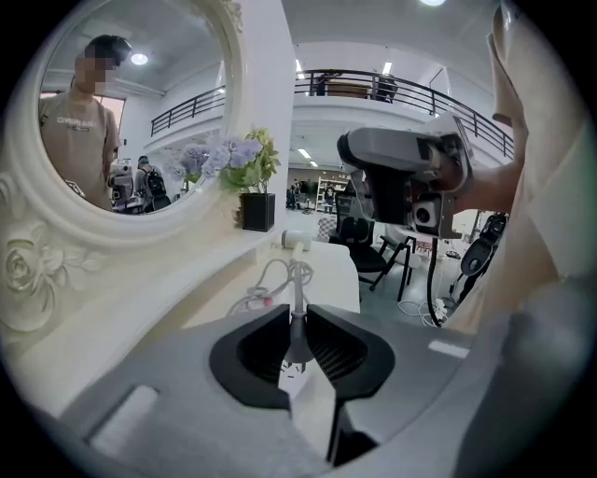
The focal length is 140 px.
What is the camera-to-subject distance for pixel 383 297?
4.702ft

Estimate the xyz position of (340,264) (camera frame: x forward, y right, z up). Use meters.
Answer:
(0.500, 0.153, -0.104)

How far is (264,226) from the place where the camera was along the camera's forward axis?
0.458 m

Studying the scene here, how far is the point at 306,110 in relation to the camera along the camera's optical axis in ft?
7.758

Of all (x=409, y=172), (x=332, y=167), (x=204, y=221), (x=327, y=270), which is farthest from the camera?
(x=332, y=167)

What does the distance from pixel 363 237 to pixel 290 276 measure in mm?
1502

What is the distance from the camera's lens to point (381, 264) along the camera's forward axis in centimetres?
123.9

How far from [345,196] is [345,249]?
1077 millimetres

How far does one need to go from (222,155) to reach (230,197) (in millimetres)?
180

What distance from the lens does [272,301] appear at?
0.296 metres

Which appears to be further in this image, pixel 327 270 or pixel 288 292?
pixel 327 270

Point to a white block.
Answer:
(308, 406)

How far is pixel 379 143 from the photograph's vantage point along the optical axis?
88 mm

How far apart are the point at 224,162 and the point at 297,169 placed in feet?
14.776

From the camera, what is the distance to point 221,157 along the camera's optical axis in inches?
9.42

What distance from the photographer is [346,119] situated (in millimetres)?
2247

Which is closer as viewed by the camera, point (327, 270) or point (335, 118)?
point (327, 270)

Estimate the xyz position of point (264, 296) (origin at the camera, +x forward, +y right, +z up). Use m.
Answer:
(0.287, -0.076, -0.131)
